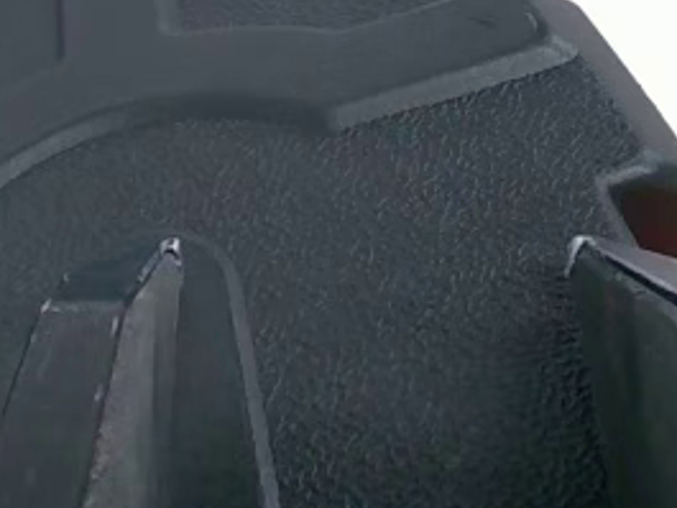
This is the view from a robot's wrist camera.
Q: Does point 524,343 sit beyond the 4.7 inches mark from the camera?
A: no
Q: How far does point 453,386 lie from the point of view of this shot?
A: 4 inches
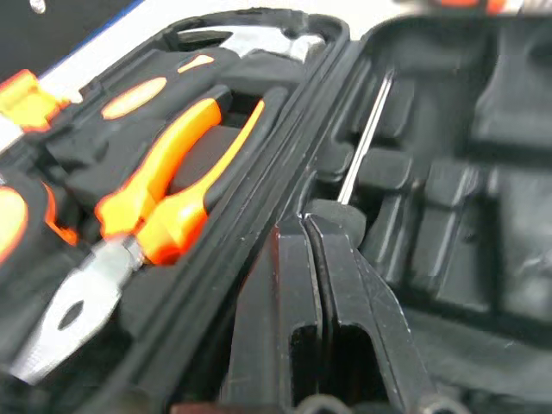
Q: Does point 336,231 sit beyond the 6 inches mark from the camera?
A: no
Q: How far does point 455,85 lie from the point of view of this shot?
A: 6 inches
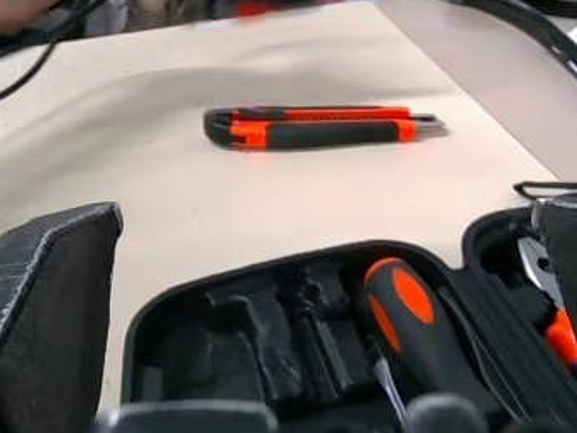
Q: Does point 322,298 sit beyond the 6.7 inches mark from the camera?
A: yes
Q: How far does point 496,359 lie from the point of view of this shot?
A: 10 inches
